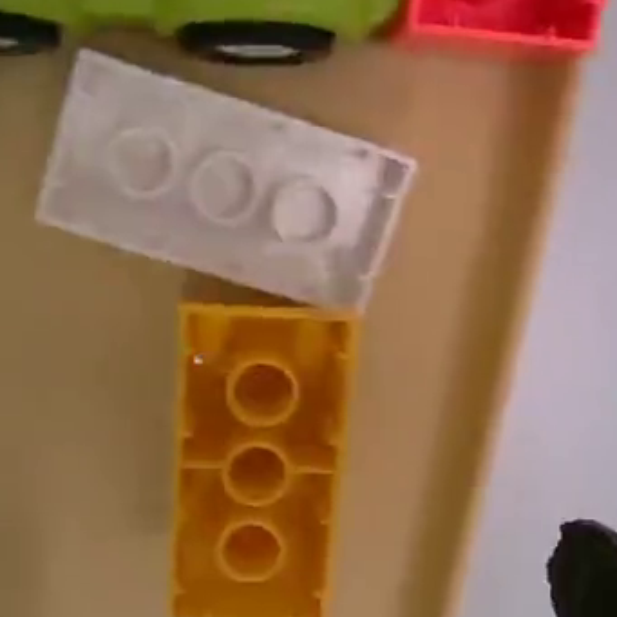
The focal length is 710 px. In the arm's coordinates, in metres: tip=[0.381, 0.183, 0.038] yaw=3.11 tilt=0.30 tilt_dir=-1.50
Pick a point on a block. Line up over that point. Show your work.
Block: pixel (265, 371)
Spot straight below the gripper: (220, 454)
Gap right in the picture ≈ 0.007 m
Gap up in the picture ≈ 0.016 m
Picture right, in the arm's axes = (cos(yaw), sin(yaw)) = (cos(3.11), sin(3.11)) = (-1.000, 0.032)
Picture up, in the arm's axes = (-sin(yaw), cos(yaw)) = (-0.032, -1.000)
Move = gap right * picture right + gap up * picture up = 0.007 * (-1.000, 0.032) + 0.016 * (-0.032, -1.000) = (-0.008, -0.016) m
Target = tip + move = (0.381, 0.183) + (-0.008, -0.016) = (0.373, 0.167) m
Distance to move = sqrt((-0.008)^2 + (-0.016)^2) = 0.018 m
Already lined up (within 0.02 m)? 0.018 < 0.02, so yes
